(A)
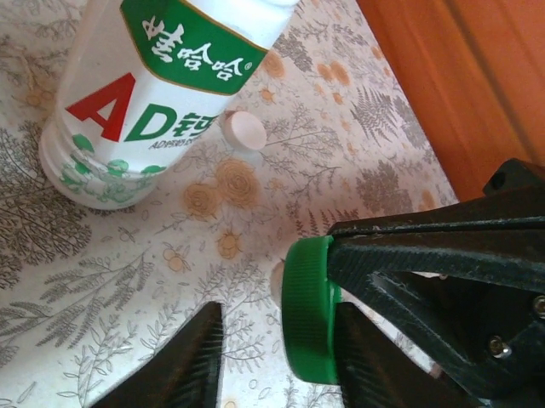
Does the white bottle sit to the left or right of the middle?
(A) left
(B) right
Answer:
(A) left
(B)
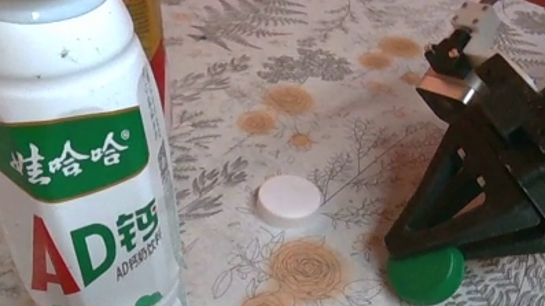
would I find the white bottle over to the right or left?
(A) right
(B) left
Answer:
(B) left
